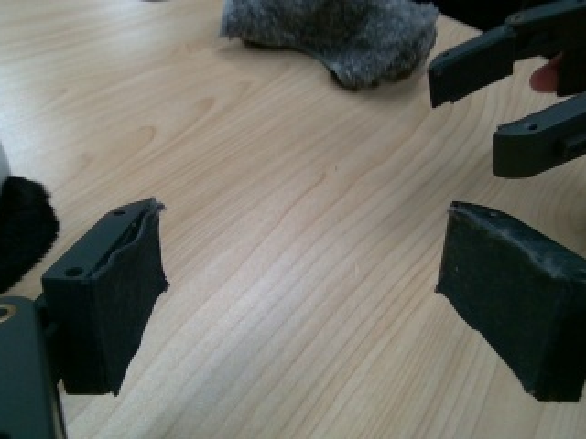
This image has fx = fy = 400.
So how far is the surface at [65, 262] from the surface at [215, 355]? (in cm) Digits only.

9.3

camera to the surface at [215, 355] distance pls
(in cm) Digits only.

15.0

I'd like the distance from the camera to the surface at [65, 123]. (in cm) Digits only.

21.6

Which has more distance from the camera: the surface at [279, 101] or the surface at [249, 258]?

surface at [279, 101]

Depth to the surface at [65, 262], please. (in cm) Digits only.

6.9

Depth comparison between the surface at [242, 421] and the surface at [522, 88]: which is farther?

surface at [522, 88]

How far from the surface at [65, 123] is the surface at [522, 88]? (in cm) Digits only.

36.7

